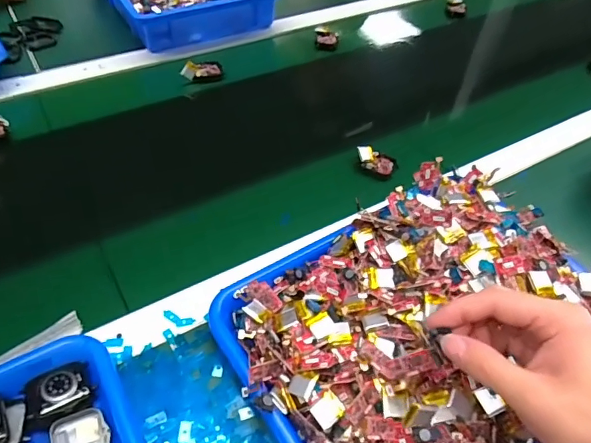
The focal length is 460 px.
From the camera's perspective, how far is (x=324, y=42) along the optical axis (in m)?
0.739

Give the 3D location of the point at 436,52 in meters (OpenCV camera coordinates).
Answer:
(0.374, -0.448, 1.210)

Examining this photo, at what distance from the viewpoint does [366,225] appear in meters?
0.423

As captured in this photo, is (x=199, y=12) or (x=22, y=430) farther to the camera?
(x=199, y=12)

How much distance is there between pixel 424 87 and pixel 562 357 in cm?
114.9

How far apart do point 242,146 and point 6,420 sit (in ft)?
3.516

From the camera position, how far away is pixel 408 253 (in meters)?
0.389

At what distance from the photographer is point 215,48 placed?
2.412ft

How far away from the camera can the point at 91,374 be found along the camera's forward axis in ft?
1.180

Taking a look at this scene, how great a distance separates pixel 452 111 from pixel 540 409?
1.154m

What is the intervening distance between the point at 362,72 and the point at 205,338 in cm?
109.1

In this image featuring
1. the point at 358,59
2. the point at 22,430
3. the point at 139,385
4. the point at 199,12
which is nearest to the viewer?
the point at 22,430

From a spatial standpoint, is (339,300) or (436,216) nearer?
(339,300)

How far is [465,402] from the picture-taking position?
0.318 m

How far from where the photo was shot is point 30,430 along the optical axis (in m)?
0.333

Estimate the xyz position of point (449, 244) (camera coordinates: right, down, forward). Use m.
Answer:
(0.136, 0.020, 0.403)

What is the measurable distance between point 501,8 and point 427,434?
106.8 cm

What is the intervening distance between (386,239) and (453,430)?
162 millimetres

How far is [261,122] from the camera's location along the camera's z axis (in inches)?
52.91

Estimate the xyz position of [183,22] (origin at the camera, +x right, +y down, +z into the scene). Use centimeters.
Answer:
(-16.8, -30.0, 68.6)

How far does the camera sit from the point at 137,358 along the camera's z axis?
38.7 centimetres

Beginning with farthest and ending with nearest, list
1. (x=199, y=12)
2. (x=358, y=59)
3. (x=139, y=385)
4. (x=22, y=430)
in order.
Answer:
(x=358, y=59) → (x=199, y=12) → (x=139, y=385) → (x=22, y=430)
